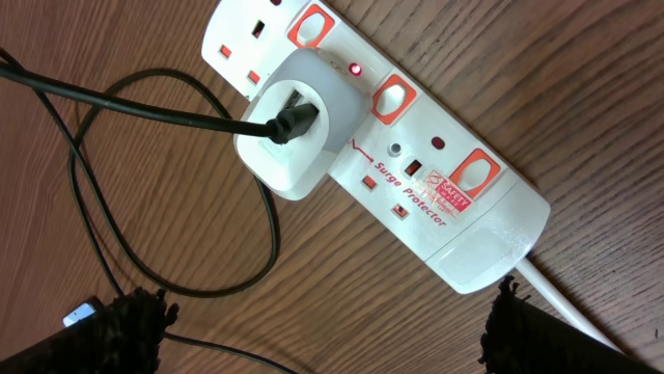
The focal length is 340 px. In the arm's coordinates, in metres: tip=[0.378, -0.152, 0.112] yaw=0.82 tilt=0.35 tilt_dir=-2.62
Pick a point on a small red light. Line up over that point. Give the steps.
Small red light: pixel (354, 68)
Where the gripper would land: (388, 197)
Offset right in the image ≈ -0.021 m
Offset up in the image ≈ 0.065 m
Image right, in the arm's axes = (cos(yaw), sin(yaw)) = (cos(0.82), sin(0.82)) = (0.682, 0.731)
Image up, in the arm's axes = (-sin(yaw), cos(yaw)) = (-0.731, 0.682)
Move = offset right × image right + offset up × image up = -0.021 × (0.682, 0.731) + 0.065 × (-0.731, 0.682) = (-0.062, 0.029) m
New position = tip + move = (0.378, -0.152) + (-0.062, 0.029) = (0.316, -0.123) m
Distance to move = √((-0.062)² + 0.029²) = 0.068 m
Lined up to begin with (within 0.02 m)? 0.068 ≥ 0.02, so no
